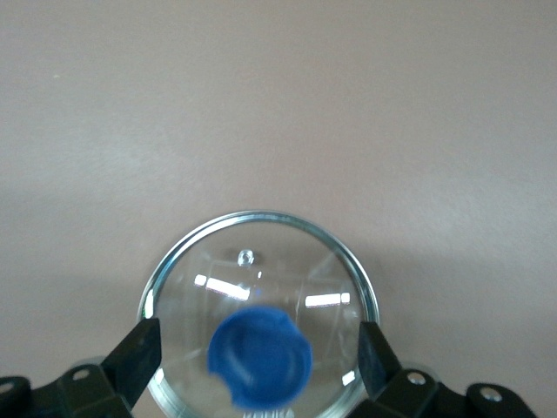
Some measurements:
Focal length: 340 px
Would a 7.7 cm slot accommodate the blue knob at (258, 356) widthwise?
Yes
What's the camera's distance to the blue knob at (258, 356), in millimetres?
About 190 mm.
